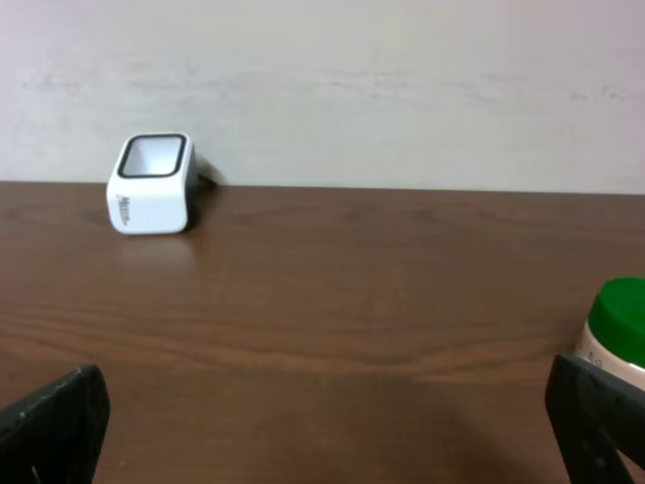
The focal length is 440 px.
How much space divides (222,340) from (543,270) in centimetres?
32.0

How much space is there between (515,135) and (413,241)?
0.729 feet

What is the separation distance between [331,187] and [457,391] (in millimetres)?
375

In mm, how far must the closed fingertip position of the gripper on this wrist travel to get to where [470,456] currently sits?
215

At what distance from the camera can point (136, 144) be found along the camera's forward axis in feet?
1.75

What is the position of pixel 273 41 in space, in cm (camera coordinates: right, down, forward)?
(-6.1, -24.9, 53.7)

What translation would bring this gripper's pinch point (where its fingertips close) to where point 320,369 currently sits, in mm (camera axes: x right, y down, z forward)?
(-1, 61, 232)

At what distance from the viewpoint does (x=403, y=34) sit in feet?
1.72

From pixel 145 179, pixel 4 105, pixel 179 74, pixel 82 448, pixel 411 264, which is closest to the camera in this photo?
pixel 82 448

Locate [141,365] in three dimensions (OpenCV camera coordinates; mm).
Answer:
(-138, 94, 330)

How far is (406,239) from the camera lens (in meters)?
0.49

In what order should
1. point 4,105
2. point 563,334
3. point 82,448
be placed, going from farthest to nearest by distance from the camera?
point 4,105 → point 563,334 → point 82,448

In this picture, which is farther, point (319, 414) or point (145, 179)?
point (145, 179)

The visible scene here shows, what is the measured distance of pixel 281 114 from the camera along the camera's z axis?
1.905ft

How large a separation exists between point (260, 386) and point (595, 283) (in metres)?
0.33

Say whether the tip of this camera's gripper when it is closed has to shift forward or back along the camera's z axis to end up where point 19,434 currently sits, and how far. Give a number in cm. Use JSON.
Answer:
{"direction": "back", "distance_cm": 2.6}

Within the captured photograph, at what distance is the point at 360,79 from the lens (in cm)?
55.3

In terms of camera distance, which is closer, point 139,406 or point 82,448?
point 82,448

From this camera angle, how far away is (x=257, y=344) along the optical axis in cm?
34.8

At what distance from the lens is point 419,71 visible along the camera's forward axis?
0.54m

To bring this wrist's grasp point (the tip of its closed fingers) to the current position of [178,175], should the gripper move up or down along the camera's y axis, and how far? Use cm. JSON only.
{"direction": "up", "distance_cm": 11.0}

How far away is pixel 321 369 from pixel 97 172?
19.64 inches

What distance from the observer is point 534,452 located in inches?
10.47

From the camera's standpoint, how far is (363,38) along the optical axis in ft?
1.74

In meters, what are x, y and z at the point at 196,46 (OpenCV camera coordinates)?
(-0.159, -0.247, 0.547)

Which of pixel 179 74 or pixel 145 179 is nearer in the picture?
pixel 145 179

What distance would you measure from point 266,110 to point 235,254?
0.22 metres
